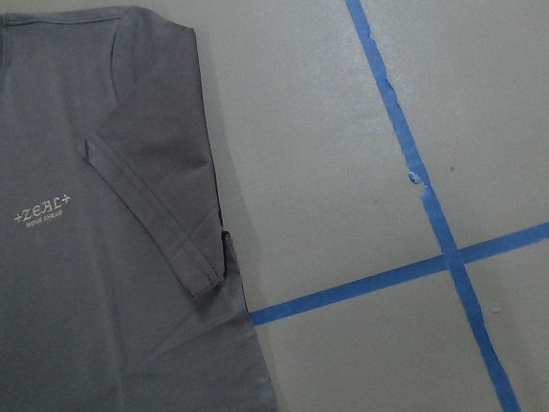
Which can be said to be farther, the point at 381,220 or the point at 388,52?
the point at 388,52

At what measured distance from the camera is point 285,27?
353mm

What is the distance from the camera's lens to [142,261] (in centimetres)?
33.8

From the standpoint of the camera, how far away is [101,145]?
0.368 m

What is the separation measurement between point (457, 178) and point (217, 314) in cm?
18.9

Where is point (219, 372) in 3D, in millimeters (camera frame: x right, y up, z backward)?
(-38, -114, -304)

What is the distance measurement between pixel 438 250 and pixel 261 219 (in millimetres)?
123

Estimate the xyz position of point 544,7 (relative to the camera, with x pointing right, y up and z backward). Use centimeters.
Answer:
(18.9, 13.9, -30.9)

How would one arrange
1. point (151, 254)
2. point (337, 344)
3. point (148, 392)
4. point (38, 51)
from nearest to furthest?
1. point (337, 344)
2. point (148, 392)
3. point (151, 254)
4. point (38, 51)

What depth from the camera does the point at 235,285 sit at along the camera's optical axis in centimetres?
31.4

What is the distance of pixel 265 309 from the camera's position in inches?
12.11

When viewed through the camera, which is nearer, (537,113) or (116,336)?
(537,113)

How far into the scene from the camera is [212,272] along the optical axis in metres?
0.313

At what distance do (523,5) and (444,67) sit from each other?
7.0 centimetres

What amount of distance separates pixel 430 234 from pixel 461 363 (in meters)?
0.082

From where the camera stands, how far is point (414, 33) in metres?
0.327

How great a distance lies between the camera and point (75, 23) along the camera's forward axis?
0.404 m

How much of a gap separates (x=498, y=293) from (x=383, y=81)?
6.49 inches

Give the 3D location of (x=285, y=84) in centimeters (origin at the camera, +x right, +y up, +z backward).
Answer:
(0.8, 9.4, -34.2)

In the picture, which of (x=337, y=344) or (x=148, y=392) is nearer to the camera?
(x=337, y=344)

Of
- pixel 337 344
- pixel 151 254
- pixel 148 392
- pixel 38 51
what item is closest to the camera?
pixel 337 344

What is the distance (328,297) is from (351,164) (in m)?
0.095

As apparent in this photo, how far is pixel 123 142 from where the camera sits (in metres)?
0.364
